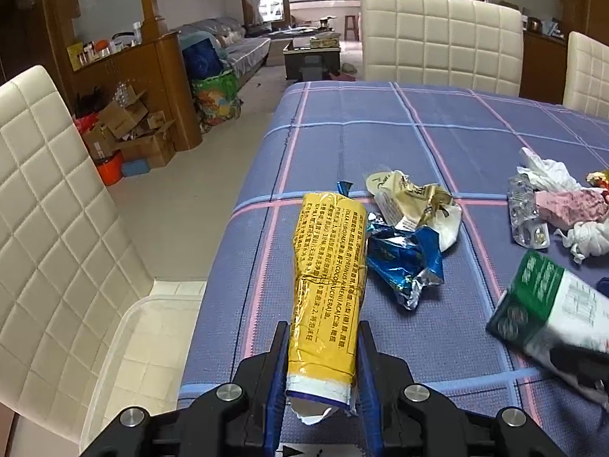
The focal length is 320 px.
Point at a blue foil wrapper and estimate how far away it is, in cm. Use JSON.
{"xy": [406, 259], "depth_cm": 19.1}
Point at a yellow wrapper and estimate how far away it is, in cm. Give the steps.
Position in the image: (328, 241)
Edges: (293, 306), (359, 309)
Apparent size = √((359 - 293)² + (309 - 306)²) = 66 px
Physical size ≈ 2.3 cm
Depth = focal length × physical size / apparent size = 320 × 2.3 / 66 = 11.2 cm
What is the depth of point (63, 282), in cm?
36.5
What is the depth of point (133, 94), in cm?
165.4
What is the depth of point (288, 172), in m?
0.30
